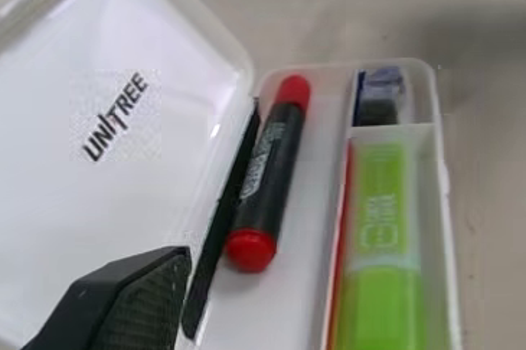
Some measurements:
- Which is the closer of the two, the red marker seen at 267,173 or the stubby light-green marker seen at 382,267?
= stubby light-green marker
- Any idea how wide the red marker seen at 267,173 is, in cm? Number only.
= 1.7
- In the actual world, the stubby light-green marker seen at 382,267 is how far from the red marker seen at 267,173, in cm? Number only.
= 7.0
